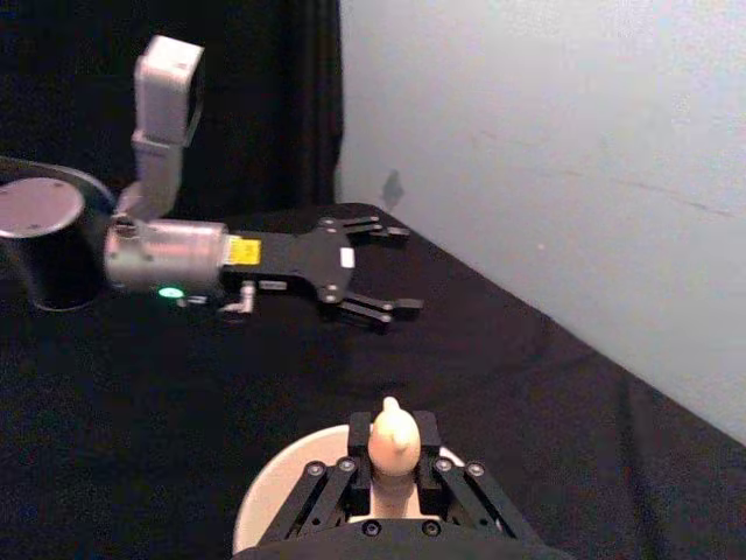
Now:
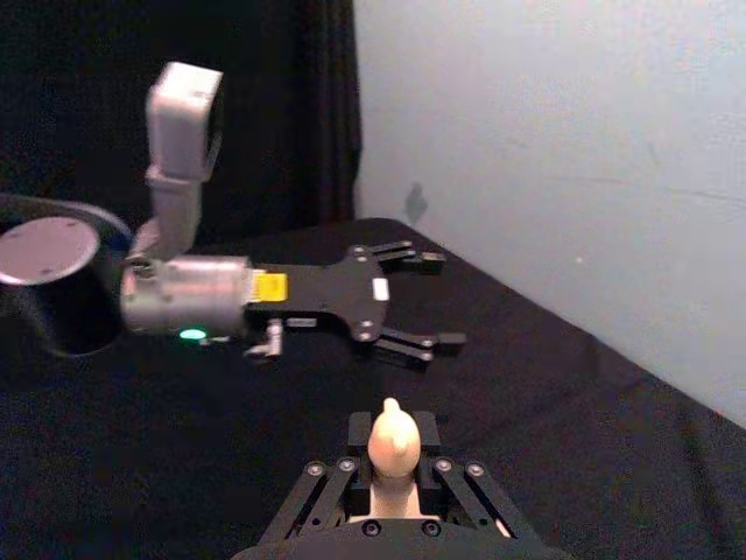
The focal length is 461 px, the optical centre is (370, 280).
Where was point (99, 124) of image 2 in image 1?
[83, 96]
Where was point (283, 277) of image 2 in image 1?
[257, 243]
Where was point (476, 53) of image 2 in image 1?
[453, 46]
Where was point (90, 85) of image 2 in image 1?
[74, 57]
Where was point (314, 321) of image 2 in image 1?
[284, 284]
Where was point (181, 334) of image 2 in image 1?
[160, 291]
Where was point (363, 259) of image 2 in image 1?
[332, 230]
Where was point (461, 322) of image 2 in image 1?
[427, 301]
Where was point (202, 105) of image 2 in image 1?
[184, 76]
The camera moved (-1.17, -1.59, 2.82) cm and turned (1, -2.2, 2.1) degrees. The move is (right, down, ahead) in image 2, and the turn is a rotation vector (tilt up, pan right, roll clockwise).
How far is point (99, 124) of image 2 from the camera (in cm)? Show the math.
Same point in image 1: (83, 96)
Lens distortion: small
With the camera's turn undone = (83, 96) rotated by (-1, 2.2, -2.1) degrees = (103, 119)
Parallax in y = 119 − 124 = -5 px, too small to triangulate
Depth by eye ≈ 74.9 cm
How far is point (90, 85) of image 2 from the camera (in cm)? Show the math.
Same point in image 1: (74, 57)
Lens distortion: small
With the camera's turn undone = (74, 57) rotated by (-1, 2.2, -2.1) degrees = (93, 82)
Parallax in x = 93 − 90 = 3 px, too small to triangulate
Depth by eye ≈ 72.3 cm
